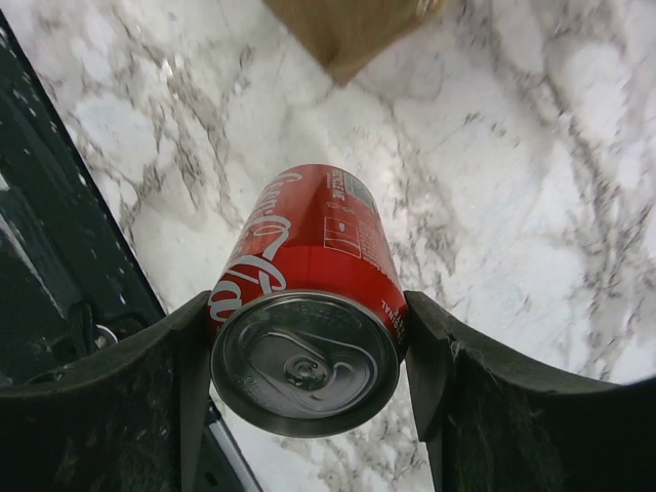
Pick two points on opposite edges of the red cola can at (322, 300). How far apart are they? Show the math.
True span ≈ 5.8 cm
Opposite edges: (209, 300), (404, 300)
Apparent span = 404 − 209 = 195 px
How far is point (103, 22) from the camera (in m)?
0.236
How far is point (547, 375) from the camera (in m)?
0.070
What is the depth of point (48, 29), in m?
0.235
